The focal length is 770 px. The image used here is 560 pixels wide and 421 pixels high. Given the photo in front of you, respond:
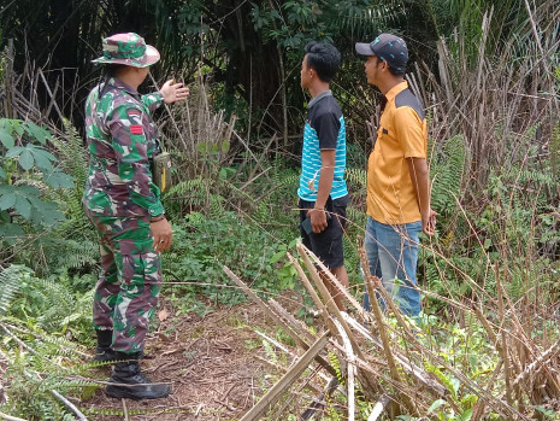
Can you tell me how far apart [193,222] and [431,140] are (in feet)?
6.24

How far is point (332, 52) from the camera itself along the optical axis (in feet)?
14.1

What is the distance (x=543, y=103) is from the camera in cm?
606

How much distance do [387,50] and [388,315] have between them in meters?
1.48

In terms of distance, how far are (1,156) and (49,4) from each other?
13.8 ft

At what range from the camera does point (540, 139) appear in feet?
19.5

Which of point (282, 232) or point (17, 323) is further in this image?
point (282, 232)

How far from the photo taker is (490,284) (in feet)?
15.7

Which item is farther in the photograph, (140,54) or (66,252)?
(66,252)

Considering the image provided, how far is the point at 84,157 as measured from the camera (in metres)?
5.81

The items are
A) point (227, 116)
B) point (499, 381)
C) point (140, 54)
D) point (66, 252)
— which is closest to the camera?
point (499, 381)

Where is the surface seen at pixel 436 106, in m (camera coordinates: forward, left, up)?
(6.28, -1.30, 0.86)

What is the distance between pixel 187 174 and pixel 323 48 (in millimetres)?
2353

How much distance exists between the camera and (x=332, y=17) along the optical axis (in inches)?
302

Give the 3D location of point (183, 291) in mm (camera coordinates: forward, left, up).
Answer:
(5394, 663, -556)

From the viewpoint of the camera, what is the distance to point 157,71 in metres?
8.22

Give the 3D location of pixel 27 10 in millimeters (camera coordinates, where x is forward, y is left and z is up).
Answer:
(8261, 2679, 2125)

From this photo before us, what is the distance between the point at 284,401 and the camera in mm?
2867

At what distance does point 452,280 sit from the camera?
4.52 m

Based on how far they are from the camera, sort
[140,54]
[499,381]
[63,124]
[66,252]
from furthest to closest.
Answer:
[63,124] → [66,252] → [140,54] → [499,381]

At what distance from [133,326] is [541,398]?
2.12 meters

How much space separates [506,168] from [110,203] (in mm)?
3075

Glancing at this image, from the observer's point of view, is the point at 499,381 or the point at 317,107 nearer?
the point at 499,381
